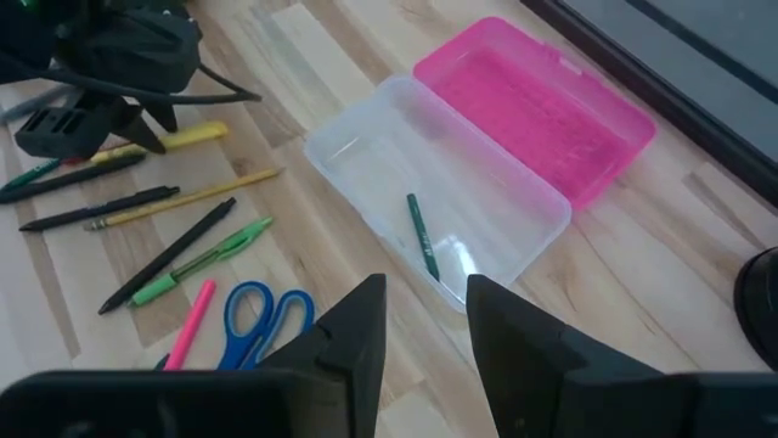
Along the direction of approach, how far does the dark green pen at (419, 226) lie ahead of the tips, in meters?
0.236 meters
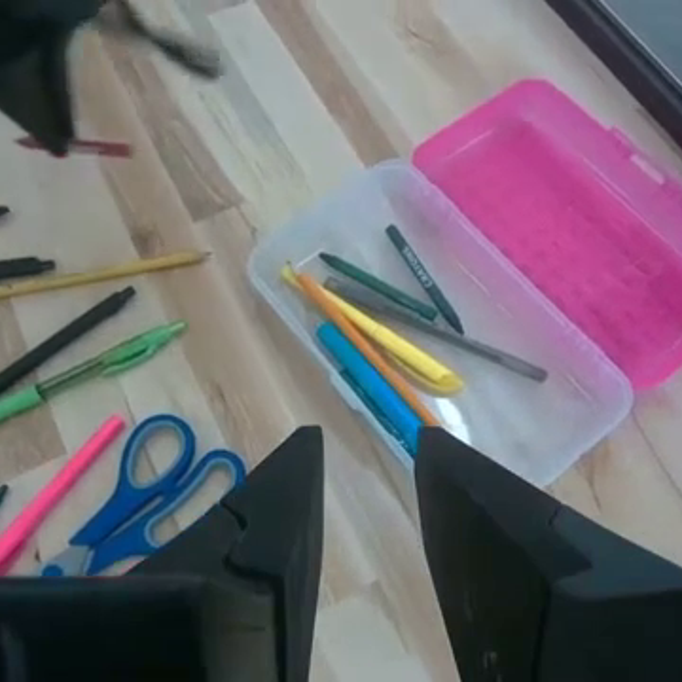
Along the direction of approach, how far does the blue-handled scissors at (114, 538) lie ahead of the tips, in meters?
0.185 meters
